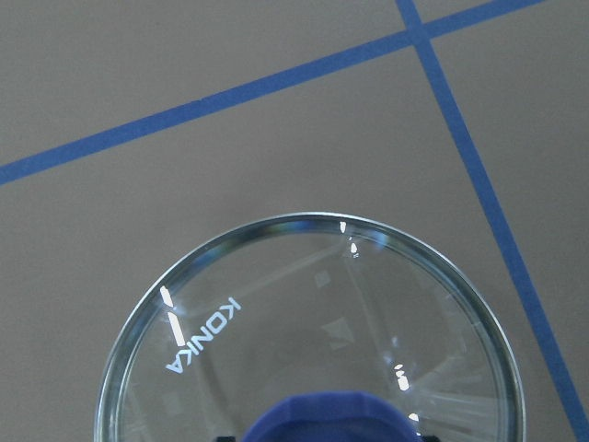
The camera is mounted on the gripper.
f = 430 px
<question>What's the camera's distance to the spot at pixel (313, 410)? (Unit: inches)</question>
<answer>6.2 inches</answer>
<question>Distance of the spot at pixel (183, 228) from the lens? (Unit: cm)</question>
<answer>23.5 centimeters</answer>
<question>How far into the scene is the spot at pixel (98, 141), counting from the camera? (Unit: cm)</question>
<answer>23.8 centimeters</answer>
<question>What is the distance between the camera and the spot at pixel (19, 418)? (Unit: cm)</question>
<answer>22.3 centimeters</answer>
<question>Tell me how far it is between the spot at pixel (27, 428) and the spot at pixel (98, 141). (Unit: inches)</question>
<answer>6.2 inches</answer>
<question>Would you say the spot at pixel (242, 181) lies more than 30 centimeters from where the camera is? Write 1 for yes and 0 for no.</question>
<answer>0</answer>
